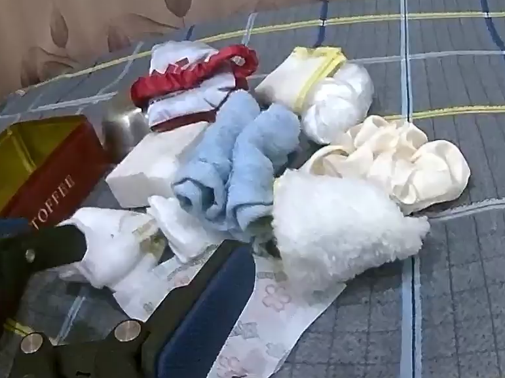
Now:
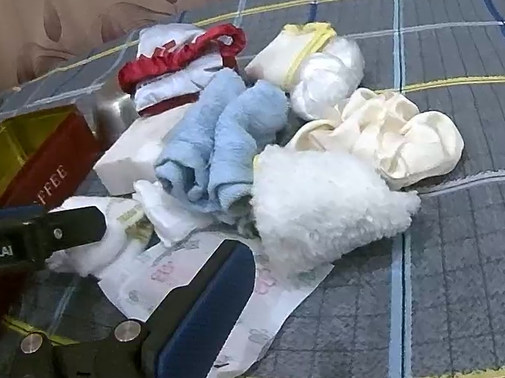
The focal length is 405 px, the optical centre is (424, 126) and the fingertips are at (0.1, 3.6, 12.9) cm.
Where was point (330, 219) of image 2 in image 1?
[348, 241]
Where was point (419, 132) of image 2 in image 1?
[429, 160]
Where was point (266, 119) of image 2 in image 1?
[280, 142]
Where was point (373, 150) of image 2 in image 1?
[386, 177]
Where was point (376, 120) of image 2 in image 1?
[388, 147]
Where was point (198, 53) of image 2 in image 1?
[211, 73]
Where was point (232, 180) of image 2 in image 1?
[250, 201]
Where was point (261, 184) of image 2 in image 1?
[282, 207]
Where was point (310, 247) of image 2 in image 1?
[328, 268]
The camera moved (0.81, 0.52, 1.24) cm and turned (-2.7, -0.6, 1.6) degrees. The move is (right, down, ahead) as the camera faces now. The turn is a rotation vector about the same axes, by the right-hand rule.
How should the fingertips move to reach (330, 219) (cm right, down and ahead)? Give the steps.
Match in image 1: (348, 241)
Lens distortion: small
Corrected for the turn = (348, 241) rotated by (2.7, 0.6, -1.6) degrees = (356, 222)
Disparity in x = 356 − 330 = 26 px
Pixels from centre = 356 − 424 = -68 px
Depth = (focal length × move right − pixels from centre × move ahead) ÷ disparity = (405 × 0.81 − (-68) × 1.24) ÷ 26 = (328.05 − (-84.32)) ÷ 26 = 412.37 ÷ 26 = 15.9 cm
Right of the camera ≈ -3.8 cm
Down from the camera ≈ 3.8 cm
From the fingertips = (right, down, depth) − fingertips = (-3.8, 3.8, 15.9) − (0.1, 3.6, 12.9) = (-3.9, 0.2, 3.0) cm
Between the fingers? no
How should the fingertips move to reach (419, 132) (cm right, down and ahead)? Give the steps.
Match in image 1: (429, 160)
Lens distortion: small
Corrected for the turn = (429, 160) rotated by (2.7, 0.6, -1.6) degrees = (434, 141)
Disparity in x = 434 − 419 = 15 px
Pixels from centre = 434 − 424 = 10 px
Depth = (focal length × move right − pixels from centre × move ahead) ÷ disparity = (405 × 0.81 − 10 × 1.24) ÷ 15 = (328.05 − 12.4) ÷ 15 = 315.65 ÷ 15 = 21.0 cm
Right of the camera = (x − centre x) × depth ÷ focal length = (419 − 424) × 21.0 ÷ 405 = -0.3 cm
Down from the camera = (y − centre y) × depth ÷ focal length = (132 − 126) × 21.0 ÷ 405 = 0.3 cm
From the fingertips = (right, down, depth) − fingertips = (-0.3, 0.3, 21.0) − (0.1, 3.6, 12.9) = (-0.4, -3.3, 8.1) cm
Between the fingers? no
